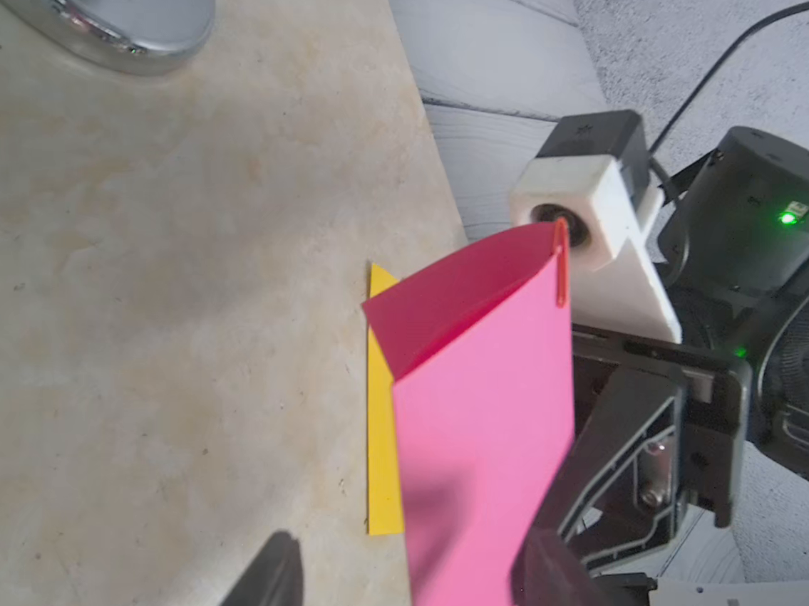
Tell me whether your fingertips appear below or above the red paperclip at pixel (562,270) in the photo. Below.
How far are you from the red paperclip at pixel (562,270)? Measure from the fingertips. 6.7cm.
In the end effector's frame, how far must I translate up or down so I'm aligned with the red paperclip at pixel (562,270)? Up by 3.6cm.
